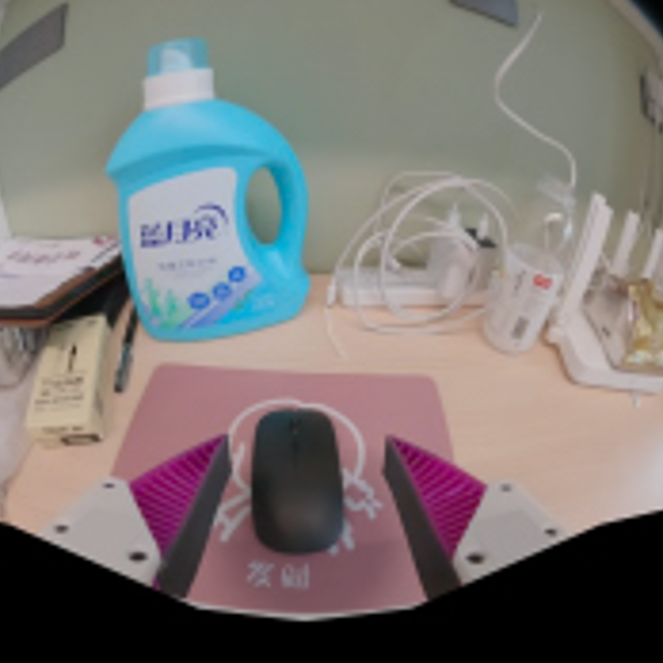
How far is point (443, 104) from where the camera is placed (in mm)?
283

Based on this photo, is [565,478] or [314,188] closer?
[565,478]

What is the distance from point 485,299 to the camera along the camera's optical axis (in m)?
0.368

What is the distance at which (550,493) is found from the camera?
20.2 cm

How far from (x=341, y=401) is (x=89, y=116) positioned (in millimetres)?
436

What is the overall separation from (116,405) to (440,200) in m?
0.400

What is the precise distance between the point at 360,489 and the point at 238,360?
161 mm

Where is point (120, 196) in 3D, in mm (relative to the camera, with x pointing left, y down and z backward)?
(168, -108, -212)

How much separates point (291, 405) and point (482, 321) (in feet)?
0.791

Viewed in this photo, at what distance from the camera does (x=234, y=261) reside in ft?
0.893

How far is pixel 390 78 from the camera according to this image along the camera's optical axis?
266 millimetres

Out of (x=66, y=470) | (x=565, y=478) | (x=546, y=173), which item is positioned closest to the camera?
(x=66, y=470)

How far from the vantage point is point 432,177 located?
34.1 cm

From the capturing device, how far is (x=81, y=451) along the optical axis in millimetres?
203

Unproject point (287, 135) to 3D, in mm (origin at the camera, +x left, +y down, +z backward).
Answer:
(43, -207, -307)

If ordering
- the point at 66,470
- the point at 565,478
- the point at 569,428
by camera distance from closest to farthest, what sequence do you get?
the point at 66,470 → the point at 565,478 → the point at 569,428

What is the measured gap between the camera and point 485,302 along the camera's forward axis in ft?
1.226

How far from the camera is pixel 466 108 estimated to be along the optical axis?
0.929 ft

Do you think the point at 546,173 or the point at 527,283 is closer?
the point at 527,283

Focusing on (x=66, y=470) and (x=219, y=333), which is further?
(x=219, y=333)

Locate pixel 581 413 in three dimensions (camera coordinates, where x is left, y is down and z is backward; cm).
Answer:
(-26.1, 8.7, -26.2)

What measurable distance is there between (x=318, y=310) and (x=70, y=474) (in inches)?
11.72

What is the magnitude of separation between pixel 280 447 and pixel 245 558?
79mm
